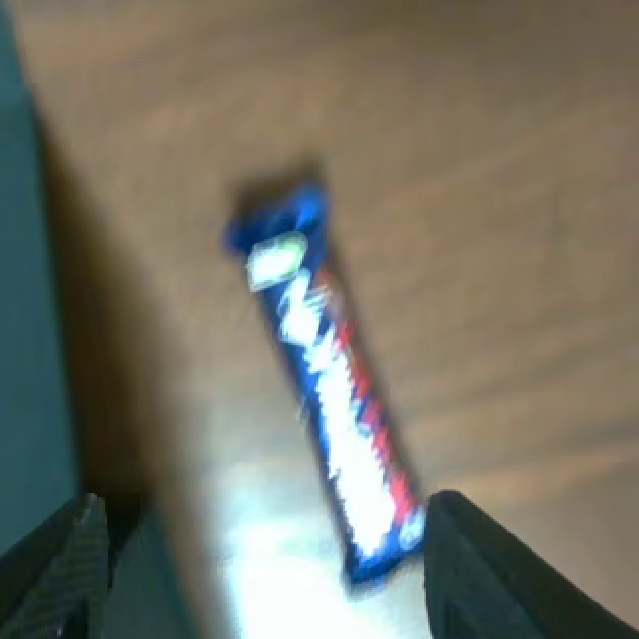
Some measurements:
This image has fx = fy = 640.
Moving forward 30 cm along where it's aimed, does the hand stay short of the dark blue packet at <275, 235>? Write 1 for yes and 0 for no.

0

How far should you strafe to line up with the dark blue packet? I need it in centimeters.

0.5 cm right to line up with the dark blue packet.

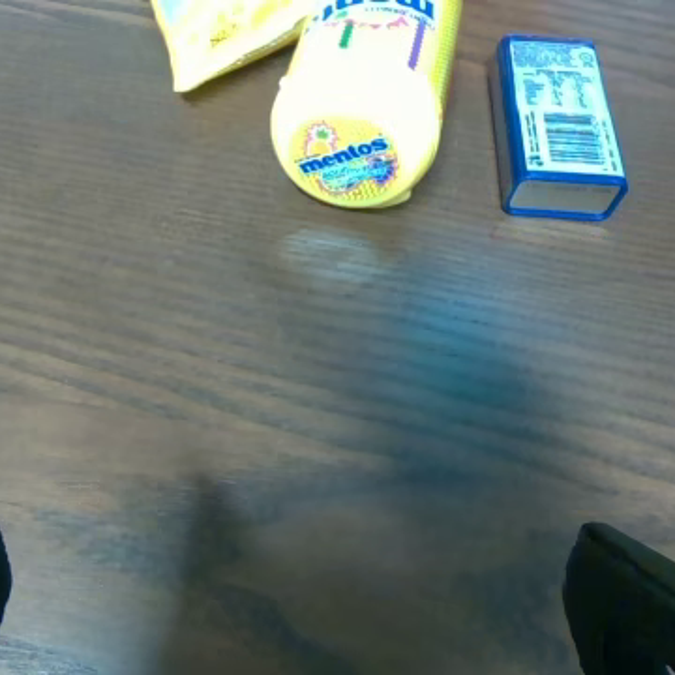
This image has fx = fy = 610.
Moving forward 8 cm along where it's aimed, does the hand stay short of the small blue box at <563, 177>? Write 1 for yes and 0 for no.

1

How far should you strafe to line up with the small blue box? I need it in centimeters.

9.8 cm right to line up with the small blue box.

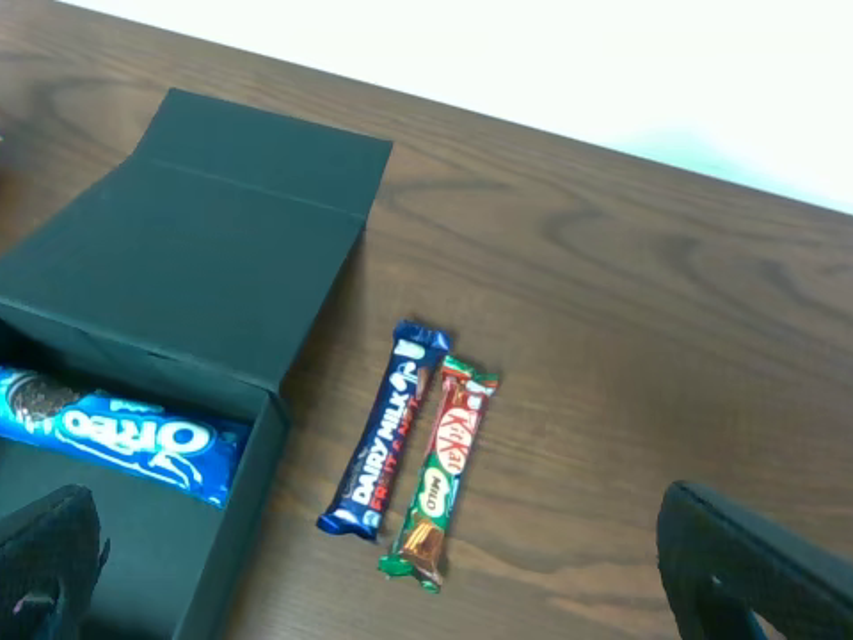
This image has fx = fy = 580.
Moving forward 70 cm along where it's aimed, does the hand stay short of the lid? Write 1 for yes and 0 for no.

0

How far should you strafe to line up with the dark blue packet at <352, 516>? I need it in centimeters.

1.2 cm left to line up with the dark blue packet at <352, 516>.

